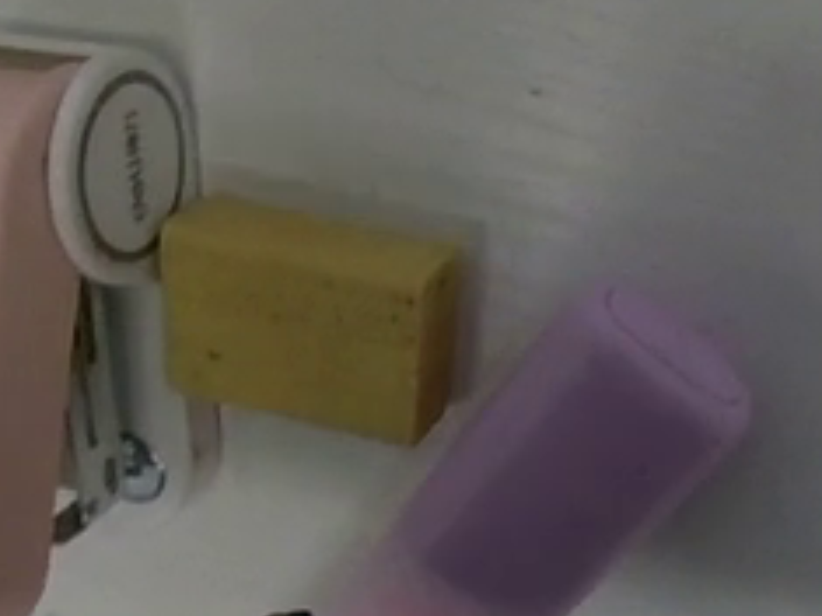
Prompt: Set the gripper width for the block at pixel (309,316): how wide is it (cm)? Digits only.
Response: 2.3

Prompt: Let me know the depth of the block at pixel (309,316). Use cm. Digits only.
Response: 15.4

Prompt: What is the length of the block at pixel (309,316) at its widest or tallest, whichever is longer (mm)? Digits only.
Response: 34

